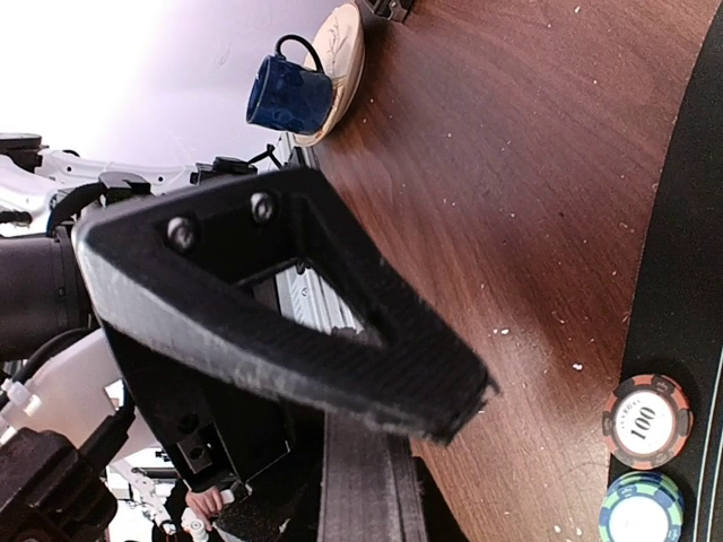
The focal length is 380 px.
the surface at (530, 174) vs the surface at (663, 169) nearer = the surface at (663, 169)
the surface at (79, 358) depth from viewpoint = 133 millimeters
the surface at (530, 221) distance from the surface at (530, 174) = 27 millimeters
